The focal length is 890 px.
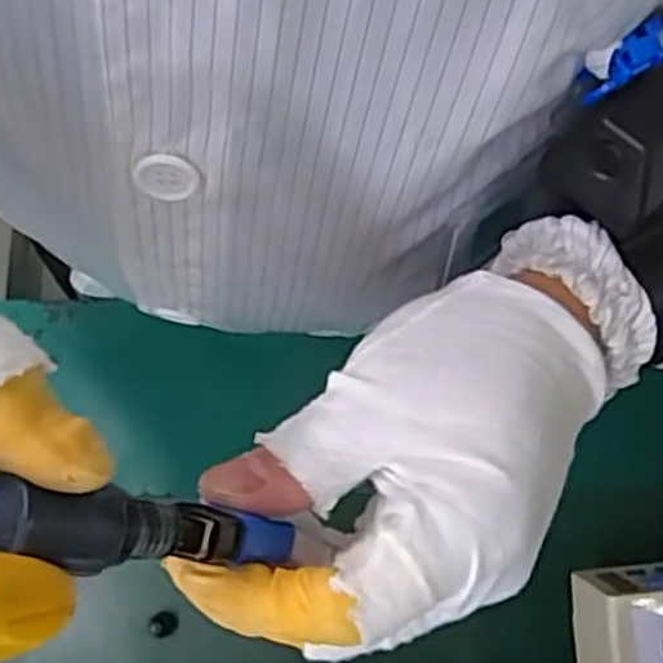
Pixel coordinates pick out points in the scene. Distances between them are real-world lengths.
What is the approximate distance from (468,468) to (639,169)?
0.093m

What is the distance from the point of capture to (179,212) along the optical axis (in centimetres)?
29.4

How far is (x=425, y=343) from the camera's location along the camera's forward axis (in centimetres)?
24.2

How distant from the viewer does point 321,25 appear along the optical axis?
0.754ft

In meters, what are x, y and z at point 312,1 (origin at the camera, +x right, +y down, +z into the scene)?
(-0.004, -0.081, 0.224)

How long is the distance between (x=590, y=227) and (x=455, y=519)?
0.103 meters

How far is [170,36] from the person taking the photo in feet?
0.765

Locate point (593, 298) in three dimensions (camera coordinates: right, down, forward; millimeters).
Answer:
(76, -9, 260)

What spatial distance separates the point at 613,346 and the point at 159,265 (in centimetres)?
16.1

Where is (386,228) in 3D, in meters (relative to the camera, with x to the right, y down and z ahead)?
(0.019, -0.034, 0.300)

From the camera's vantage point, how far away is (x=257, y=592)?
210 millimetres

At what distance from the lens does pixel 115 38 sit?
0.764 feet

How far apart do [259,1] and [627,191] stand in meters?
0.109

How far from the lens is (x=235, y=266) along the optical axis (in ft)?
1.050

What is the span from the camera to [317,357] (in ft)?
1.615

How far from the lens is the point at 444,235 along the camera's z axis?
306 millimetres
